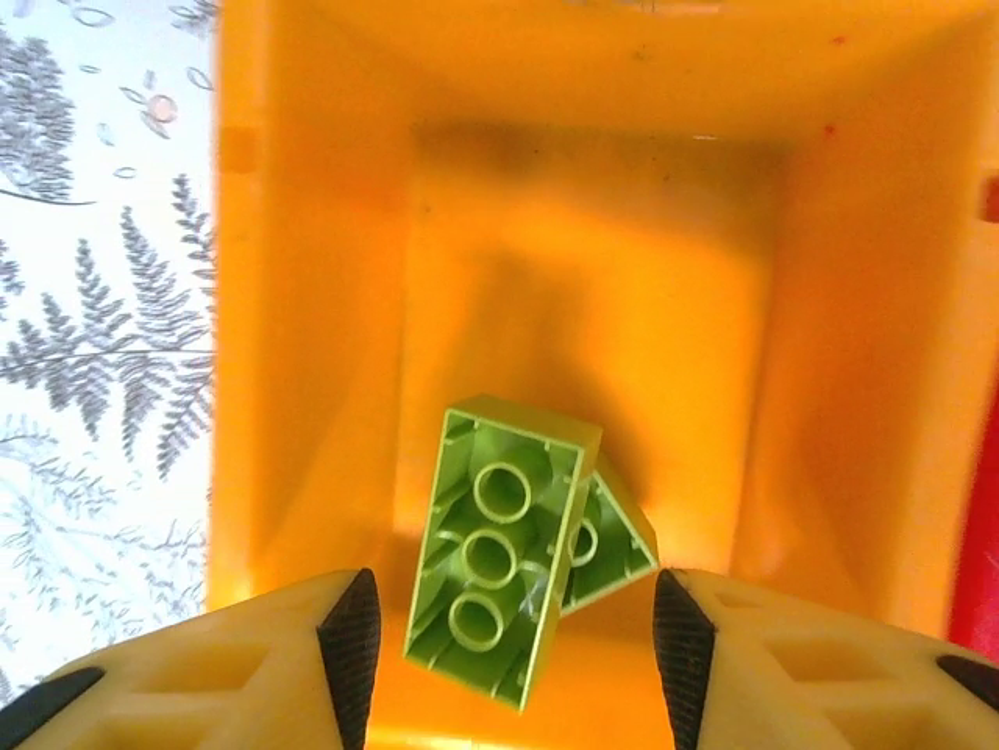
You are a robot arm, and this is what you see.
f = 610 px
in the photo, does the lime green lego at pixel (515, 464) have to go down or up to get to the yellow bin at pixel (689, 225)?
A) up B) down
A)
Moving the yellow bin at pixel (689, 225) toward the lime green lego at pixel (515, 464): is that a move to the left or to the right in this view?
A) left B) right
A)
